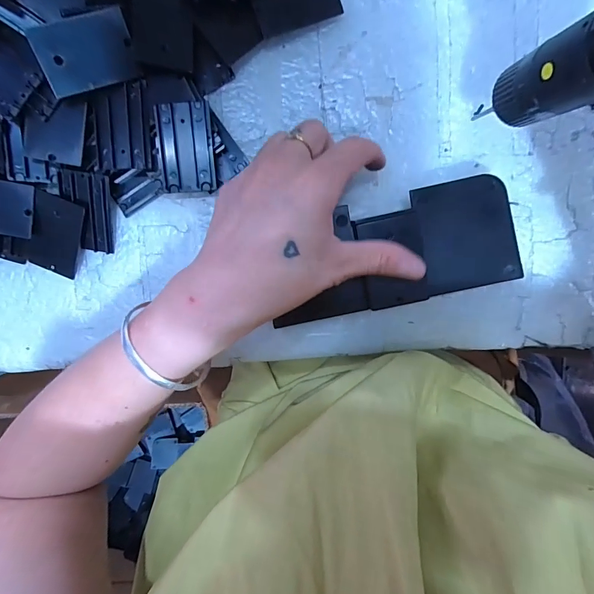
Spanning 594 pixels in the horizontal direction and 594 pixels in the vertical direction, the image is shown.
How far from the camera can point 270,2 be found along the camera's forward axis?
0.23m

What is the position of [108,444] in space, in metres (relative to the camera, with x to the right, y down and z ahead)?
(-0.111, 0.086, 0.210)

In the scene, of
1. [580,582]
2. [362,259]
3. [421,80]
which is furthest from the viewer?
[421,80]

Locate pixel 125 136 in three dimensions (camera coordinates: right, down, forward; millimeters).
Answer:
(-112, -104, 235)

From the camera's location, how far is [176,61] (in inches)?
9.07

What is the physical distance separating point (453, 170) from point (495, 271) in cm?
7.5

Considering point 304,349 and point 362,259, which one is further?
point 304,349

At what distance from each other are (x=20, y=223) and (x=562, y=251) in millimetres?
376

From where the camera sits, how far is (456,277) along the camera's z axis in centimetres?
24.8

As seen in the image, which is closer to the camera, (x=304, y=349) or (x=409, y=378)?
(x=409, y=378)

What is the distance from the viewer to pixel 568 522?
14.1 centimetres

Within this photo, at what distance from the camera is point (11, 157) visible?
9.23 inches

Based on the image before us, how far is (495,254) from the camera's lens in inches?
9.76

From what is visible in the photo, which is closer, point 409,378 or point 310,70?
point 409,378

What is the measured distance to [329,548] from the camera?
14.2cm

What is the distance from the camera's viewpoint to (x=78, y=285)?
0.27 metres

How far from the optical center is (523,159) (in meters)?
0.26

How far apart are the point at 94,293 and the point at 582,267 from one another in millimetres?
351

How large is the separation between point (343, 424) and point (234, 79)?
0.756 ft

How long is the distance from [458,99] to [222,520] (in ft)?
0.95

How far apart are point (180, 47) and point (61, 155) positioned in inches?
4.06

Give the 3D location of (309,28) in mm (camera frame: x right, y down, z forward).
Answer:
(8, -179, 248)

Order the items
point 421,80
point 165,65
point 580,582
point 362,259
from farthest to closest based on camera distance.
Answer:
point 421,80 > point 165,65 > point 362,259 > point 580,582
